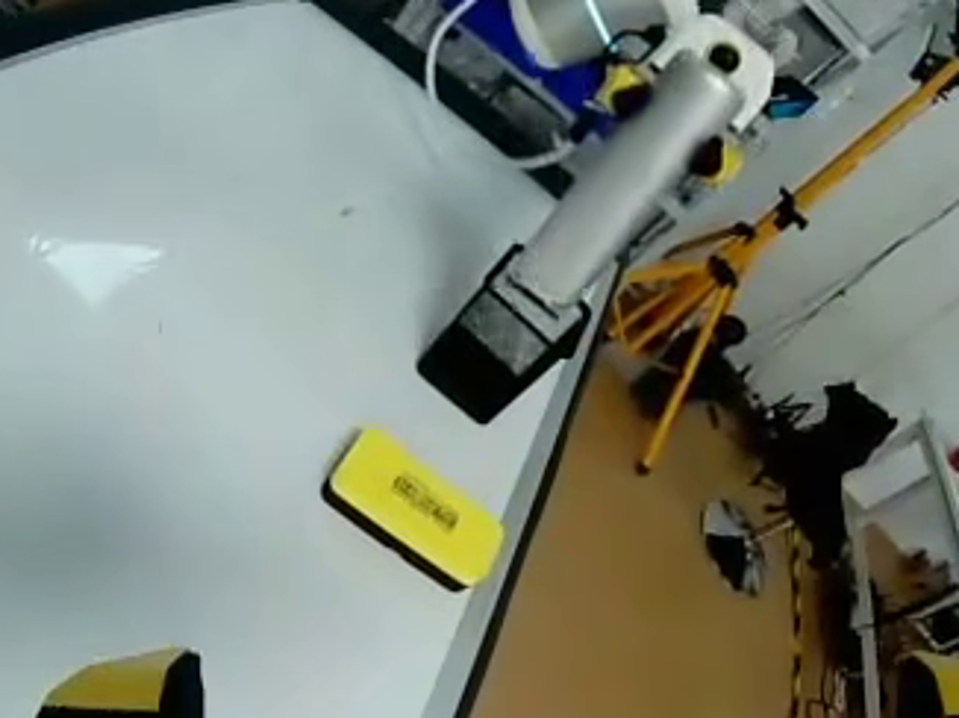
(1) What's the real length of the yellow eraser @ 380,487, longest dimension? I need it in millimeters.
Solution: Approximately 109 mm
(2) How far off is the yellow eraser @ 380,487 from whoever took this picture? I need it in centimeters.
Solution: Approximately 34.9 cm
